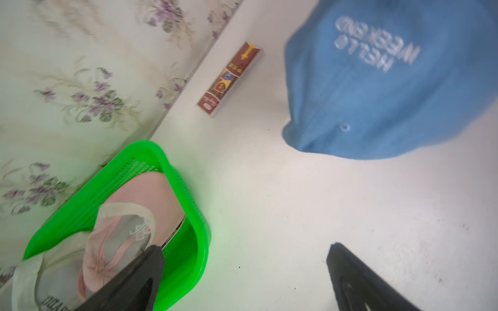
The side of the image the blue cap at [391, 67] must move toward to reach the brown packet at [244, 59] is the left.
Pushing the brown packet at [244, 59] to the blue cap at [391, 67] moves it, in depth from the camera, closer
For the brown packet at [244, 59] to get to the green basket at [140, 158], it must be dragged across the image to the left.
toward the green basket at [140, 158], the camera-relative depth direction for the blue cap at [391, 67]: farther
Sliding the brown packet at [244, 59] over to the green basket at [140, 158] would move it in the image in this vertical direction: down.
